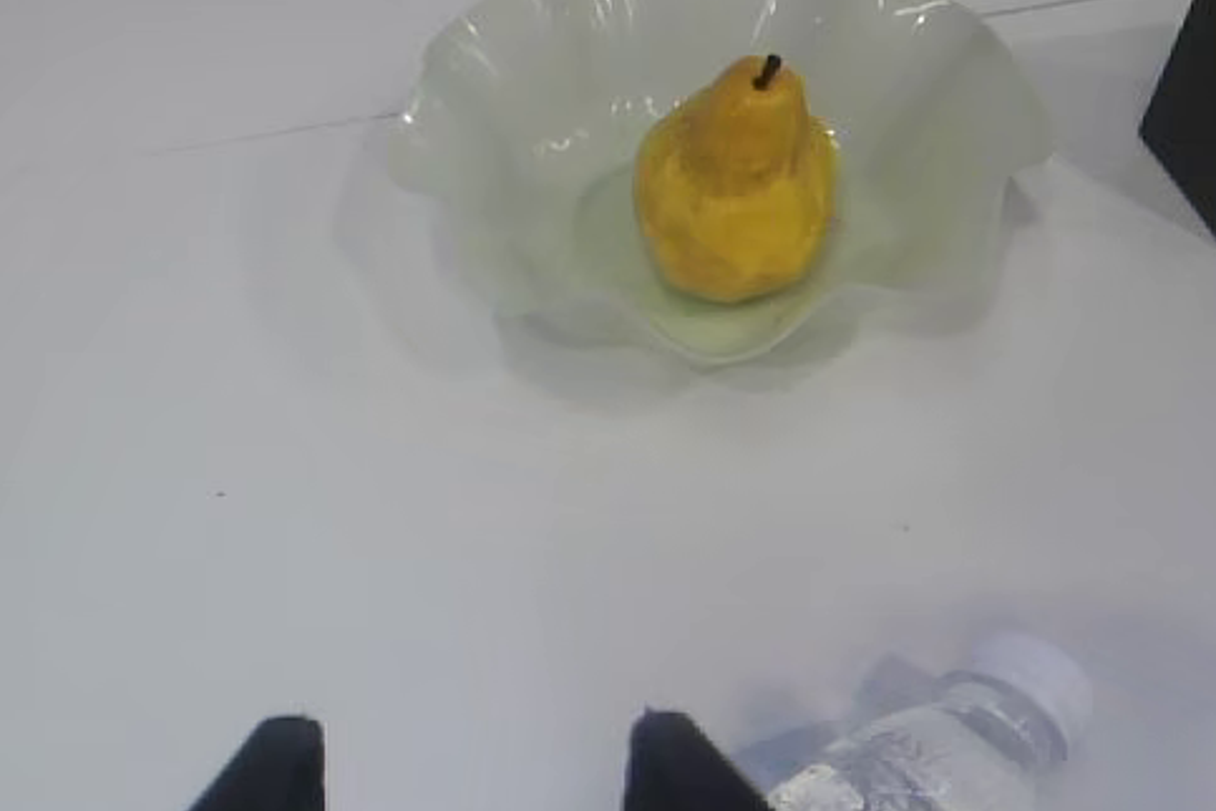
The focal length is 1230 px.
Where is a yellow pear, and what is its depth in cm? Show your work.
Location: (736, 167)
Edge pixels: (690, 95), (785, 285)
Span in the image = sqrt((785 - 690)^2 + (285 - 95)^2) = 212 px
Real span: about 7.0 cm
Distance = focal length * real span / span in the image = 1230 * 7.0 / 212 = 40.6 cm
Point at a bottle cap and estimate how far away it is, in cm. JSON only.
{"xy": [1015, 658], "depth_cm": 31.0}
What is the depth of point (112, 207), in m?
0.505
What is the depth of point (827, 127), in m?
0.479
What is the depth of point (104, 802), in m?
0.350
